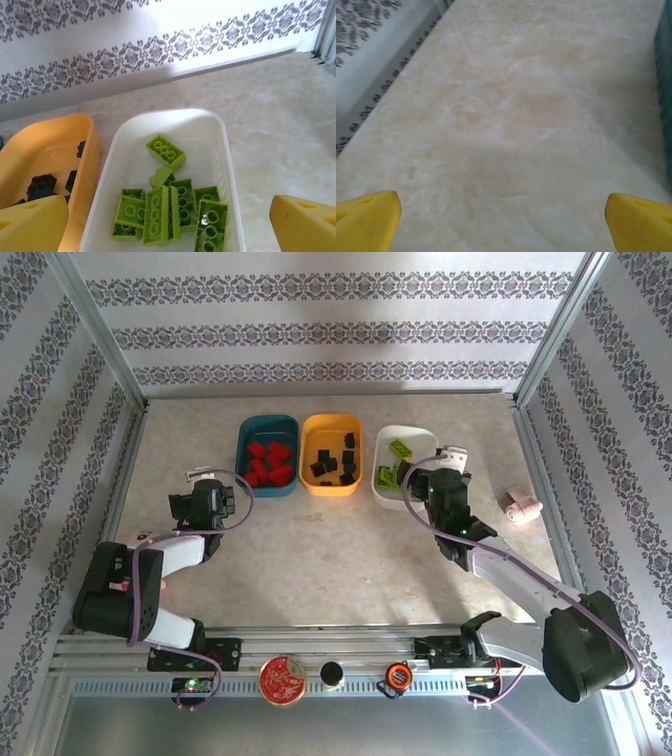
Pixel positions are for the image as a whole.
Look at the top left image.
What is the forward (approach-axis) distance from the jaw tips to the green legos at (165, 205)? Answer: 4.3 inches
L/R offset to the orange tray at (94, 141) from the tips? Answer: Left 4.9 inches
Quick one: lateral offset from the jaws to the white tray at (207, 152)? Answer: Right 2.5 inches
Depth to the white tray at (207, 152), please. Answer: 13.1 inches
